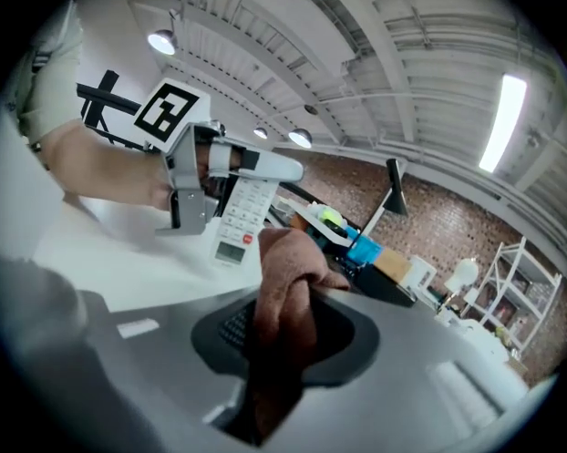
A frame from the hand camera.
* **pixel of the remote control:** 242,211
